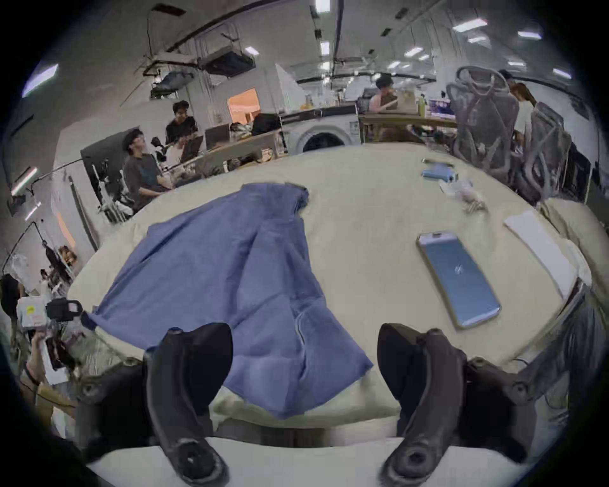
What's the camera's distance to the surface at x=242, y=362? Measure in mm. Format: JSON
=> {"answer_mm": 140}
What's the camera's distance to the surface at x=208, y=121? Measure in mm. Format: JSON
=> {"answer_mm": 4407}
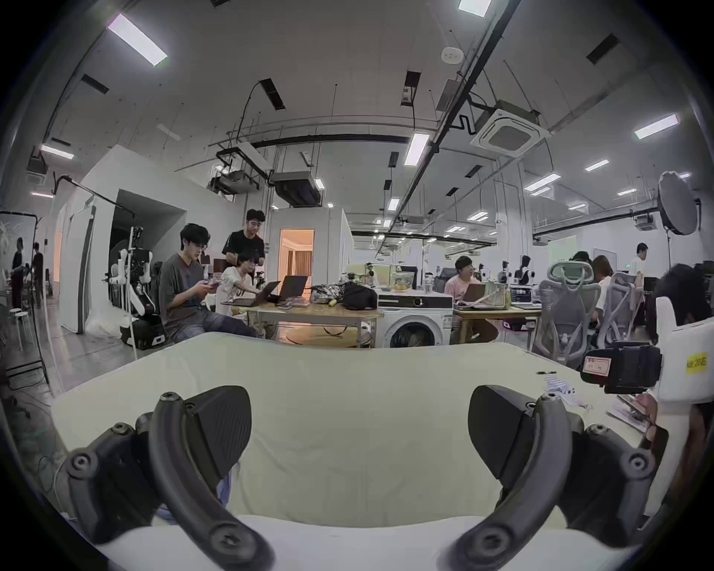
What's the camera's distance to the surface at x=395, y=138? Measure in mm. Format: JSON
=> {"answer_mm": 3368}
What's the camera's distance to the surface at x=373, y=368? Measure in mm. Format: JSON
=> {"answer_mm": 888}
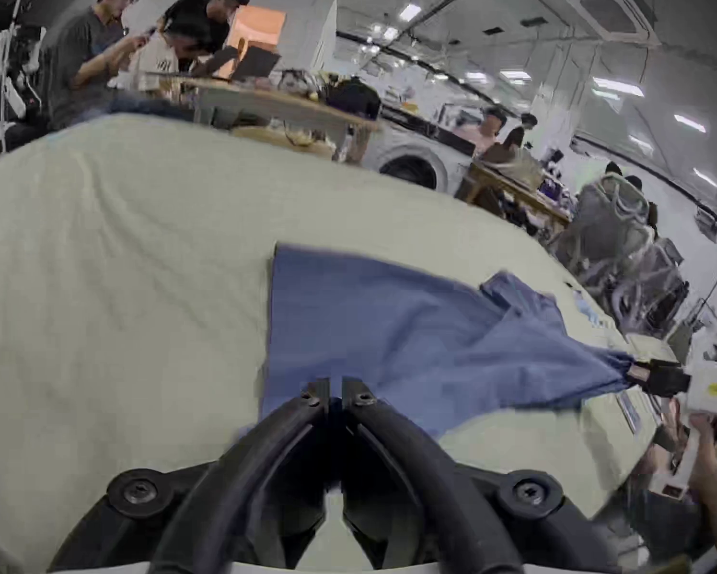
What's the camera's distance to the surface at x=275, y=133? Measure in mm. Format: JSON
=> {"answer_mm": 1498}
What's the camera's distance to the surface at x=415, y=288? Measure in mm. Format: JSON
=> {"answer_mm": 385}
